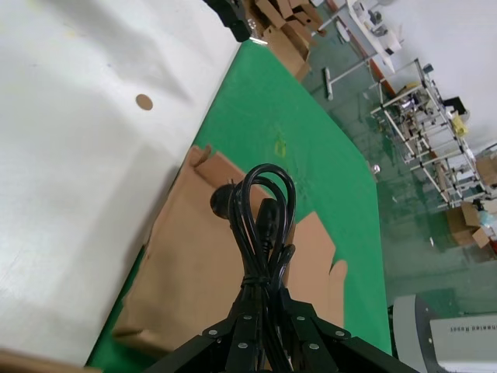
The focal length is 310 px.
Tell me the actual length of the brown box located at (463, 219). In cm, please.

59 cm.

